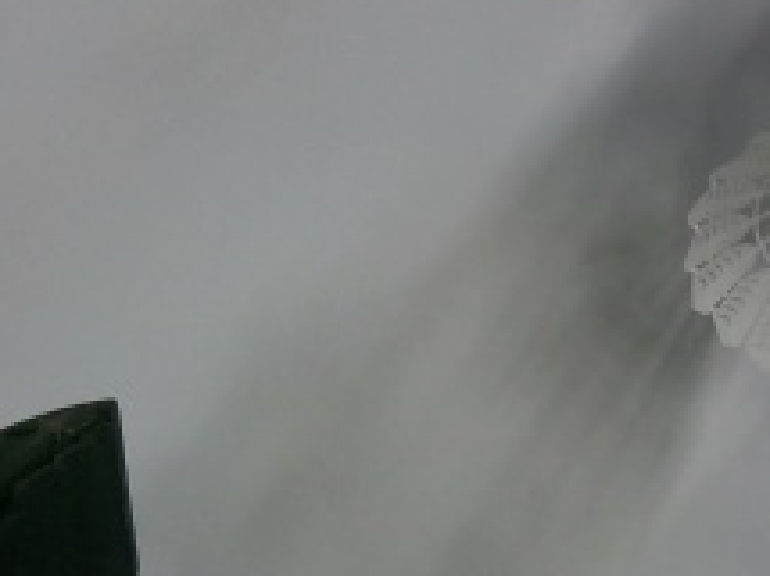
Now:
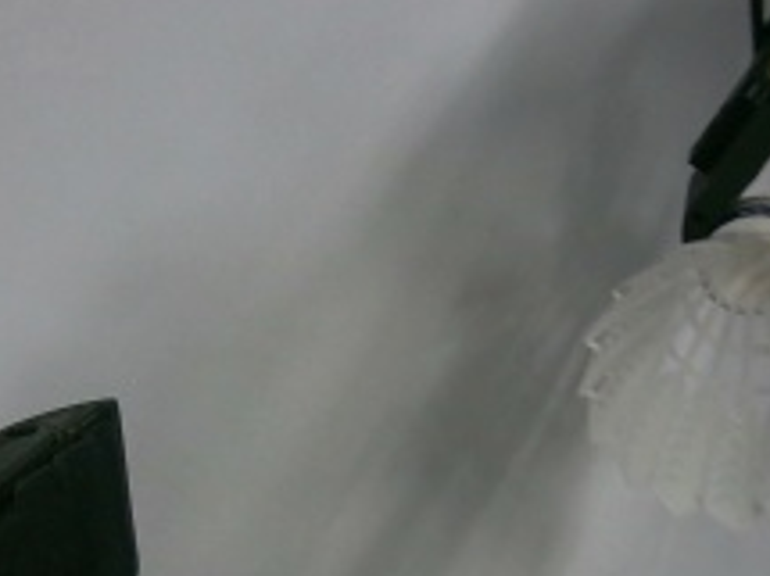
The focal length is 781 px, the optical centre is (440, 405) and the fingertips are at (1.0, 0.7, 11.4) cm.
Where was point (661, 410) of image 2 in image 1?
[757, 295]
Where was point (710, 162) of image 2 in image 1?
out of view
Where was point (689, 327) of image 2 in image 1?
out of view
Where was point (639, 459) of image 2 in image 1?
[735, 328]
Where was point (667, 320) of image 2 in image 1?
[765, 228]
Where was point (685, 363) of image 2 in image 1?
out of view
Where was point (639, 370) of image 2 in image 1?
[737, 262]
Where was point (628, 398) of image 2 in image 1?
[727, 282]
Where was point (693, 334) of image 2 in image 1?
out of view
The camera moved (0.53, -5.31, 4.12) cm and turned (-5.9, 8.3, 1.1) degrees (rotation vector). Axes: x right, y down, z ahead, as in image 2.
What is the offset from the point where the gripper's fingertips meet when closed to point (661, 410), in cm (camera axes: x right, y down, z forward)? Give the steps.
Match in image 1: (757, 295)
Lens distortion: small
Corrected for the turn = (757, 295) rotated by (5.9, -8.3, -1.1) degrees = (634, 214)
Disparity in y = 214 - 410 = -196 px
Pixels from centre = 214 - 405 = -191 px
Depth = (focal length * move down - pixels from centre * move ahead) / disparity = (781 * (-5.31) - (-191) * 4.12) / (-196) = (-4147.11 - (-786.92)) / (-196) = -3360.19 / (-196) = 17.1 cm
Right of the camera = (x - centre x) * depth / focal length = (661 - 440) * 17.1 / 781 = 4.8 cm
Down from the camera = (y - centre y) * depth / focal length = (410 - 405) * 17.1 / 781 = 0.1 cm
From the fingertips = (right, down, depth) - fingertips = (4.8, 0.1, 17.1) - (1.0, 0.7, 11.4) = (3.8, -0.6, 5.7) cm
Is that point where the fingertips would close? no
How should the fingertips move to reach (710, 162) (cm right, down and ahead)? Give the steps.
Match in image 1: out of view, so can't triangulate
Depth ≈ 18.1 cm
Right of the camera = (x - centre x) * depth / focal length = (710 - 440) * 18.1 / 781 = 6.3 cm
Down from the camera = (y - centre y) * depth / focal length = (162 - 405) * 18.1 / 781 = -5.6 cm
From the fingertips = (right, down, depth) - fingertips = (6.3, -5.6, 18.1) - (1.0, 0.7, 11.4) = (5.3, -6.3, 6.7) cm
Is that point where the fingertips would close? no
